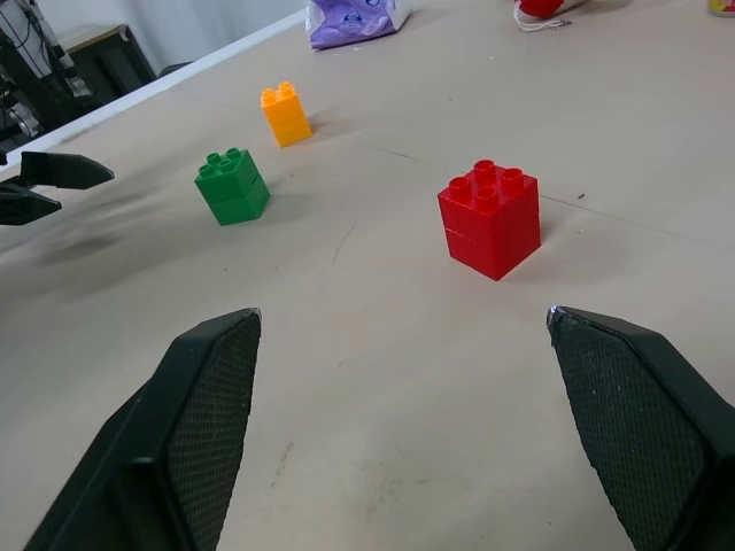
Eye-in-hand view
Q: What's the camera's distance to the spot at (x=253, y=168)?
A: The z-distance from the camera to the spot at (x=253, y=168) is 30 centimeters.
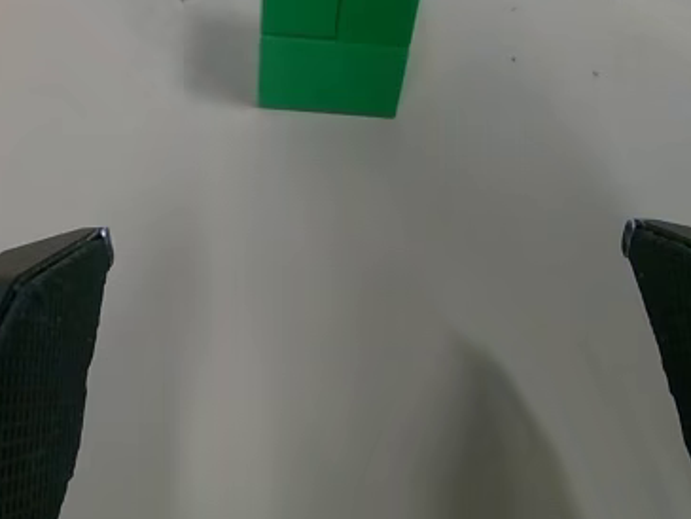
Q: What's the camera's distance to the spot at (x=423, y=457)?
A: The z-distance from the camera to the spot at (x=423, y=457) is 12 centimeters.
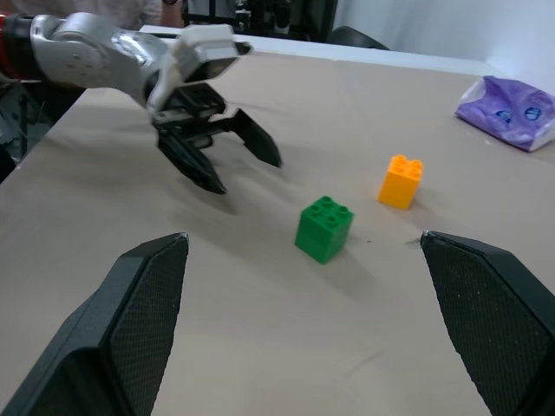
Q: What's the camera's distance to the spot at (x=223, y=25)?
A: The z-distance from the camera to the spot at (x=223, y=25) is 27 centimeters.
